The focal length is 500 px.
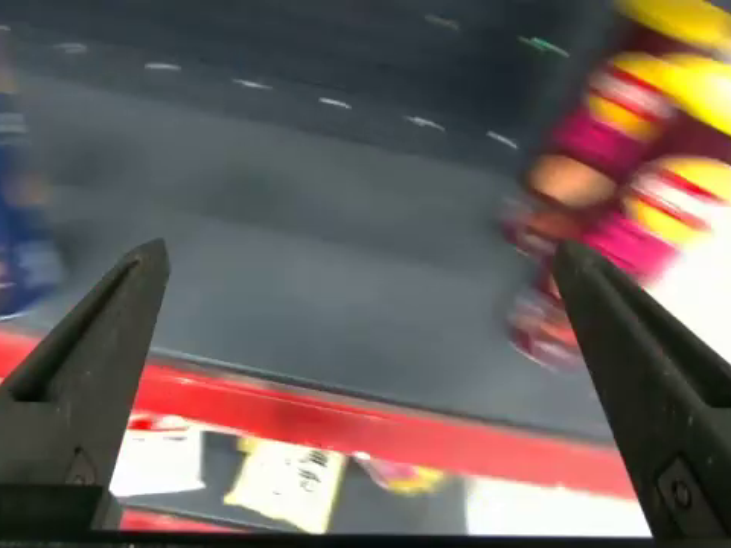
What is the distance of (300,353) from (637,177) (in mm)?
232

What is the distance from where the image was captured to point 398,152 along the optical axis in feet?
1.755

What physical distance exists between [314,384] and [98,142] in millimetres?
308

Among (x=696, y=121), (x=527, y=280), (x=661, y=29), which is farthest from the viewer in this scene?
(x=527, y=280)

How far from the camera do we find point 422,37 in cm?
45.9

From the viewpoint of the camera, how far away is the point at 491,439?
0.348 metres

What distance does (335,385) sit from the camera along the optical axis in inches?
13.05

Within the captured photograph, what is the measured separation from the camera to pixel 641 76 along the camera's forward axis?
339 millimetres

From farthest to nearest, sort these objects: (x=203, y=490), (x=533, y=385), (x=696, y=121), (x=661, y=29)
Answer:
1. (x=203, y=490)
2. (x=533, y=385)
3. (x=661, y=29)
4. (x=696, y=121)

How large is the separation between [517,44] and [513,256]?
18.9cm

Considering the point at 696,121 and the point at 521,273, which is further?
the point at 521,273

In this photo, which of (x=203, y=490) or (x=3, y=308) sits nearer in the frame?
(x=3, y=308)

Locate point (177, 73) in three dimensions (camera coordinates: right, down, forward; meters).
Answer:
(-0.188, -0.201, 0.489)

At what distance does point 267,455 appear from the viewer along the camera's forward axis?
687 mm

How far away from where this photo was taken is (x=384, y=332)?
0.372m

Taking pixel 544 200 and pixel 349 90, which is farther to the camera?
pixel 349 90

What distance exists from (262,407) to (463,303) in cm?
18.3

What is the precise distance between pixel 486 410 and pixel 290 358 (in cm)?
13.8

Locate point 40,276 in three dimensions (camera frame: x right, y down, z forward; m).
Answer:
(-0.221, 0.002, 0.323)

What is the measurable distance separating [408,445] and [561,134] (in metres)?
0.256

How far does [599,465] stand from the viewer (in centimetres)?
36.7

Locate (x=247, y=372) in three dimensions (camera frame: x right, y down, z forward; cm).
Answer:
(-7.7, 6.4, 32.1)

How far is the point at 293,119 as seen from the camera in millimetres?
519
